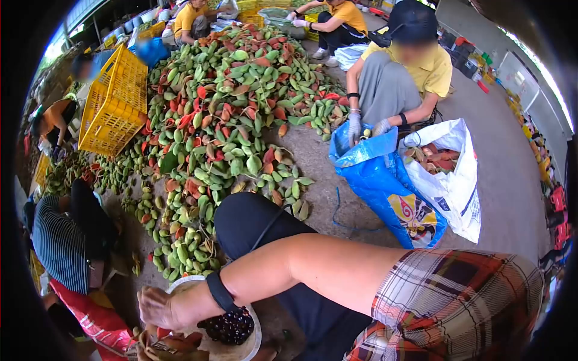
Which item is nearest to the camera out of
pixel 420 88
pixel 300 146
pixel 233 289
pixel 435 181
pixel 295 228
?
pixel 233 289

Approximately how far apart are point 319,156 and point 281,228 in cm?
68.7

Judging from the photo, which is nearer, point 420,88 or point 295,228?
point 295,228

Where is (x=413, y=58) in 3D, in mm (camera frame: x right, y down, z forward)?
(482, -512, 529)

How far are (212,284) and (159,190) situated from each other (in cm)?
84.0

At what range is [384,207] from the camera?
74.7 centimetres

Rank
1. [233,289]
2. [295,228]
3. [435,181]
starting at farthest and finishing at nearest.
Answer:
[435,181], [295,228], [233,289]

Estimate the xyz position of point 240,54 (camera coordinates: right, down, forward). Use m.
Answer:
(-0.287, -0.638, 0.738)

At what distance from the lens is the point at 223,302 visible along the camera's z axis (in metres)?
0.200

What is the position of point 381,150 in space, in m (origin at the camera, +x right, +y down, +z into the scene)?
(0.326, -0.119, 0.662)

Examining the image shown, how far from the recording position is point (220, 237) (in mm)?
309

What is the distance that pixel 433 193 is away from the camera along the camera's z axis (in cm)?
61.4

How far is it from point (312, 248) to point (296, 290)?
0.438ft

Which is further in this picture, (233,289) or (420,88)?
(420,88)

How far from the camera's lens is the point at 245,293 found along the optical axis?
210 mm

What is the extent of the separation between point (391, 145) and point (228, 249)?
688 millimetres

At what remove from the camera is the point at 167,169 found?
2.340 feet

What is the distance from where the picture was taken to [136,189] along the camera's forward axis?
2.450ft

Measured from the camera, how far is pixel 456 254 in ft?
0.322

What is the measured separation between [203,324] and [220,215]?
1.792 ft

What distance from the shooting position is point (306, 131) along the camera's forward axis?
102.1 cm

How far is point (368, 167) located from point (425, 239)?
480 millimetres
